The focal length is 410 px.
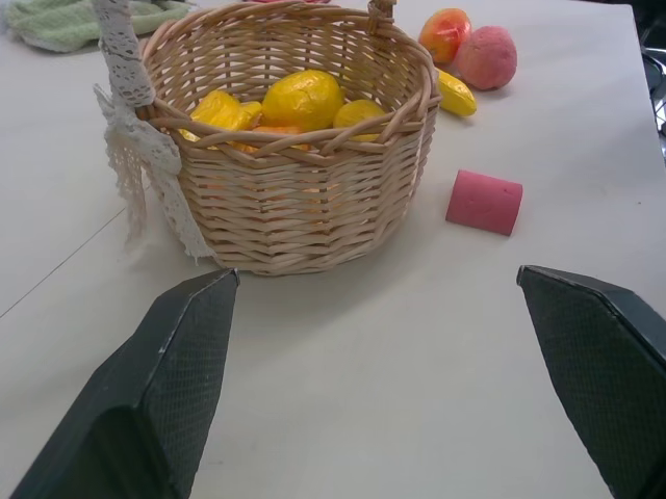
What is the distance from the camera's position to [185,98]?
331mm

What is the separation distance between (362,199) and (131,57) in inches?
5.53

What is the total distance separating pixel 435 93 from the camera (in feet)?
0.803

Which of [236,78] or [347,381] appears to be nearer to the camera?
[347,381]

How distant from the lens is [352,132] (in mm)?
207

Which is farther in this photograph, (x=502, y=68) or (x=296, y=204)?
(x=502, y=68)

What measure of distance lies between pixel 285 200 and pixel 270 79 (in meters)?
0.199

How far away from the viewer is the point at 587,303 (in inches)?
2.94

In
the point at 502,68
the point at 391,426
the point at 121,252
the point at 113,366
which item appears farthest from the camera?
the point at 502,68

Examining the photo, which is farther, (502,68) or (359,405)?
(502,68)

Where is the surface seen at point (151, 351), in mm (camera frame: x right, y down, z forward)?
(-27, 15, 62)

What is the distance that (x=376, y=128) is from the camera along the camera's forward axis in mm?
214

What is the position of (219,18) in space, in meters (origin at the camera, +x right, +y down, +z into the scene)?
(-0.089, -0.186, 0.323)

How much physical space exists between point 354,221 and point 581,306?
0.184 m

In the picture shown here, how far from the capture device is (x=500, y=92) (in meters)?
0.486

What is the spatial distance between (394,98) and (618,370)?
293mm

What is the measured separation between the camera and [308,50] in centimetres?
36.0

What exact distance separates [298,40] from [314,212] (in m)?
0.203

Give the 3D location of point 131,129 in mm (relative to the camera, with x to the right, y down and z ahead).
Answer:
(-103, -63, 211)

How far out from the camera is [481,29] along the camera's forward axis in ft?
1.539

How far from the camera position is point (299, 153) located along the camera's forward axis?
20.6cm

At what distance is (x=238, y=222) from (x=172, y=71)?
0.510 feet

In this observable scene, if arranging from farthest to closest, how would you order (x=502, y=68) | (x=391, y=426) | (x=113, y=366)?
1. (x=502, y=68)
2. (x=391, y=426)
3. (x=113, y=366)
